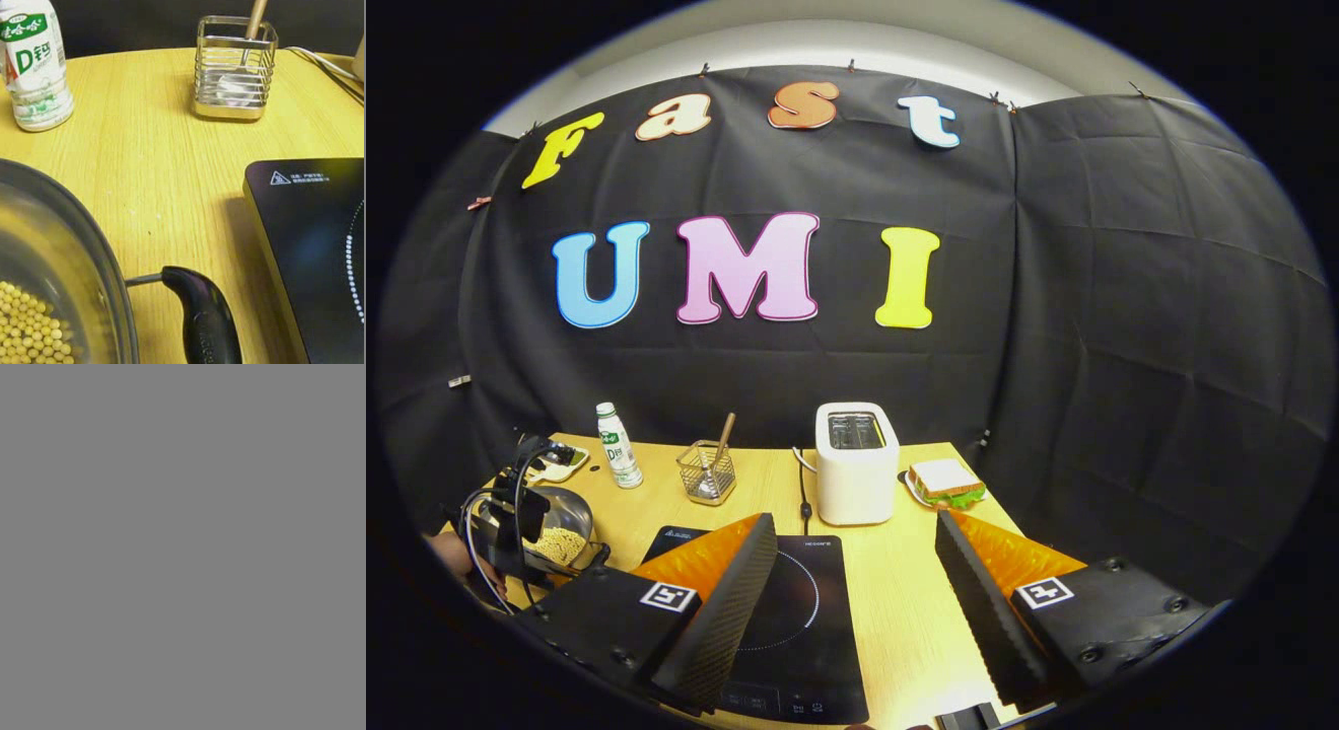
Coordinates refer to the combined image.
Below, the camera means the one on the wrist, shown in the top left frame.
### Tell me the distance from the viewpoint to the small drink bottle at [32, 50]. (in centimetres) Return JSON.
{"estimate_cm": 29.6}

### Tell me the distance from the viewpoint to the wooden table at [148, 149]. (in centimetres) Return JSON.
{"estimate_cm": 33.1}

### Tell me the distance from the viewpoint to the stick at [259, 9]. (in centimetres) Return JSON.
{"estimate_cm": 34.6}

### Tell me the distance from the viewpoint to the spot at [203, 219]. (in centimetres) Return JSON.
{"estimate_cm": 26.4}

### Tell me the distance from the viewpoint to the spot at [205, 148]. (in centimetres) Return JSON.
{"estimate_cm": 33.1}

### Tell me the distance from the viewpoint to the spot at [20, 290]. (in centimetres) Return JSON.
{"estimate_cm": 20.3}

